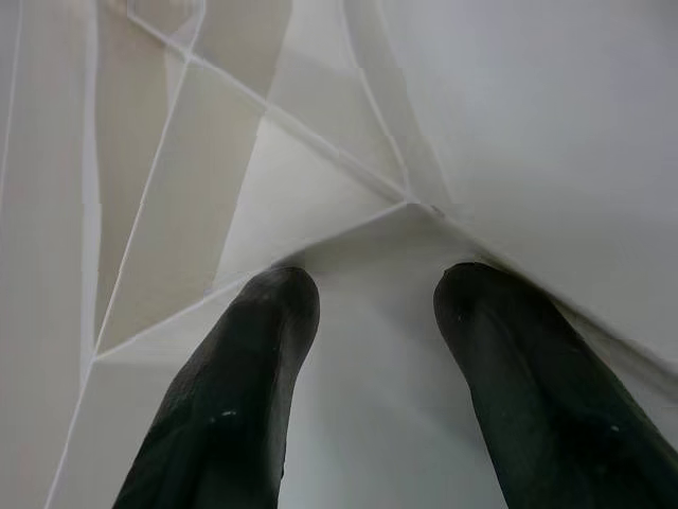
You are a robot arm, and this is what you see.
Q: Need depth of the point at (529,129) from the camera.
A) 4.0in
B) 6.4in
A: A
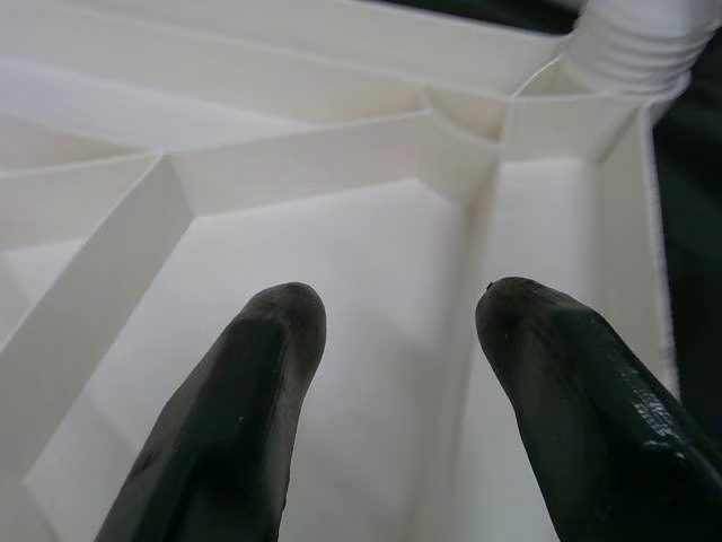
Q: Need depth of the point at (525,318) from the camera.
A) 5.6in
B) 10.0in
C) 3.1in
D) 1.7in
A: C
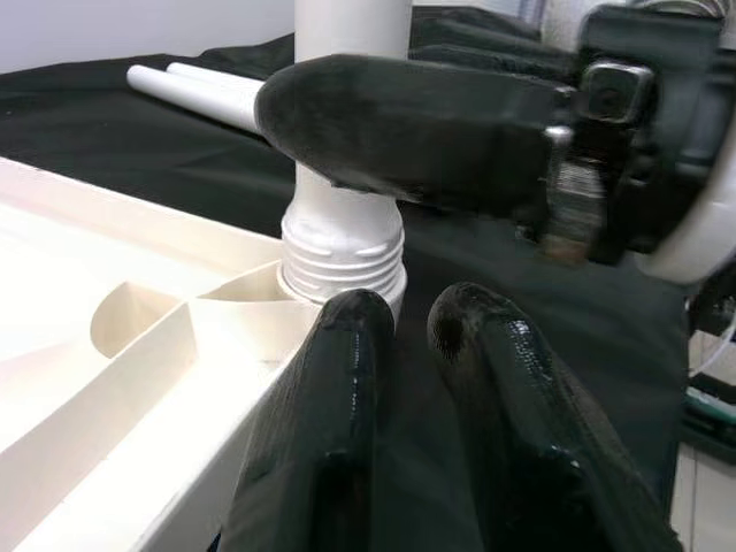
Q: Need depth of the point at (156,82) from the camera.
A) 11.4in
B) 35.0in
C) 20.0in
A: C
